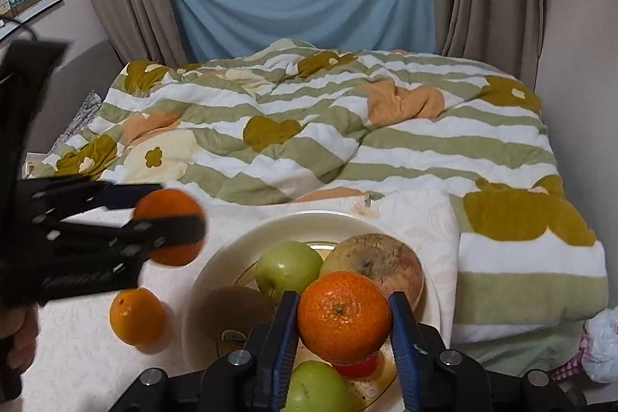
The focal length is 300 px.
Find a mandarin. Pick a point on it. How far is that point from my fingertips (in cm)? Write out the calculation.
Where the fingertips would meet: at (345, 308), depth ≈ 12.9 cm
Mandarin: at (344, 314), depth ≈ 9.9 cm
Ahead = object depth − fingertip depth = 9.9 − 12.9 = -3.0 cm
Right of the fingertips ≈ -0.1 cm
Down from the fingertips ≈ -0.6 cm
Distance = √(ahead² + right² + down²) = √((-3.0)² + (-0.1)² + (-0.6)²) = 3.1 cm
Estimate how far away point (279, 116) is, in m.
0.796
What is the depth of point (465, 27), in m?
0.937
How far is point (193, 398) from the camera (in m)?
0.062
